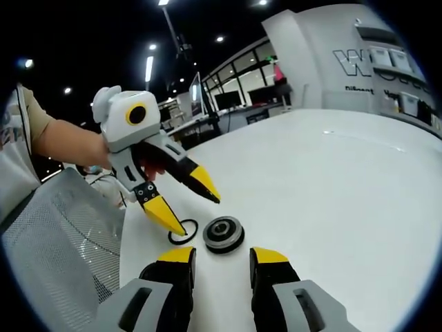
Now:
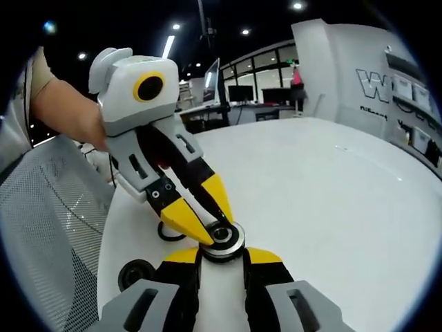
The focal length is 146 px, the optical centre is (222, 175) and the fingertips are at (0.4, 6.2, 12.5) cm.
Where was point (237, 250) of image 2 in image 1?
[237, 241]
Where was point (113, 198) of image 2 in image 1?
[125, 218]
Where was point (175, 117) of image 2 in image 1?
[161, 133]
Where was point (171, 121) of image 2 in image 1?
[159, 136]
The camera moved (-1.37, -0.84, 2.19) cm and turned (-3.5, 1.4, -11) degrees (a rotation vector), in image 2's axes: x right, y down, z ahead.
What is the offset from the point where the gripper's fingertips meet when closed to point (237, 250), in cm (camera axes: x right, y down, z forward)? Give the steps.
Same point in image 1: (237, 241)
Lens distortion: too large to triangulate
Estimated depth ≈ 11.1 cm
Right of the camera ≈ 1.3 cm
Down from the camera ≈ 6.3 cm
Offset = (right, down, depth) - fingertips = (1.3, 6.3, 11.1) - (0.4, 6.2, 12.5) = (0.9, 0.1, -1.4) cm
Between the fingers? yes
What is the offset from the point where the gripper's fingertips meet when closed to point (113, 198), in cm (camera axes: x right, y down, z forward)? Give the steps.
Same point in image 1: (125, 218)
Lens distortion: too large to triangulate
Estimated depth ≈ 22.0 cm
Right of the camera ≈ -20.8 cm
Down from the camera ≈ 4.4 cm
Offset = (right, down, depth) - fingertips = (-20.8, 4.4, 22.0) - (0.4, 6.2, 12.5) = (-21.2, -1.8, 9.5) cm
Between the fingers? no
